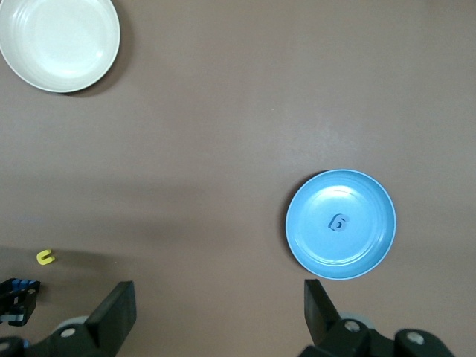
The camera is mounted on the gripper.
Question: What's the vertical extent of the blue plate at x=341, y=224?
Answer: 2.1 centimetres

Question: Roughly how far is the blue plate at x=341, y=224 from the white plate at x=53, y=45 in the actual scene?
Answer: 59.7 centimetres

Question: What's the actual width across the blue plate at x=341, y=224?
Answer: 19.6 centimetres

